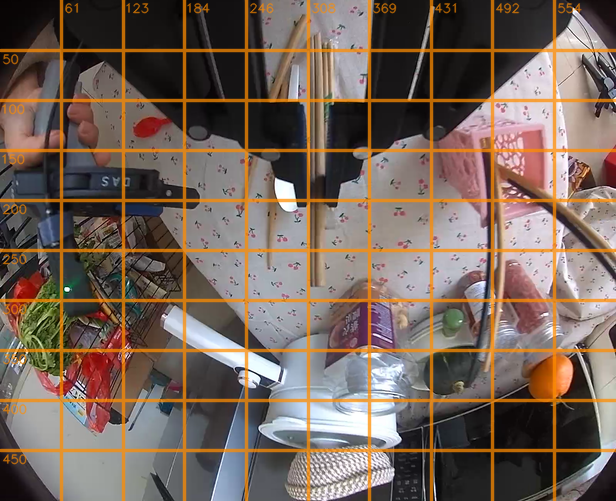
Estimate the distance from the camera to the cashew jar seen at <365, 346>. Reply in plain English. Approximately 23.2 cm.
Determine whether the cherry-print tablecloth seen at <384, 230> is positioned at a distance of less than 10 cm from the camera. No.
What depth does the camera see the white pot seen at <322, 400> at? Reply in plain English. Around 28.0 cm.
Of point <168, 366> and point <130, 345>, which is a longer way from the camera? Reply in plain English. Point <168, 366>, it's more distant.
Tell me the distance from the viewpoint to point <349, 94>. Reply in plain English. 19.0 cm.
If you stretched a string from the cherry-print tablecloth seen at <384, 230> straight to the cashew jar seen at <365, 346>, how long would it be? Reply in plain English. It's about 13.6 cm.
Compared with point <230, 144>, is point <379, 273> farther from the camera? Yes.
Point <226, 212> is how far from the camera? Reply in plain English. 28.7 cm.
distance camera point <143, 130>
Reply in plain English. It's about 21.1 cm away.
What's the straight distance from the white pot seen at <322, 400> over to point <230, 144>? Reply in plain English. It comes to 34.0 cm.
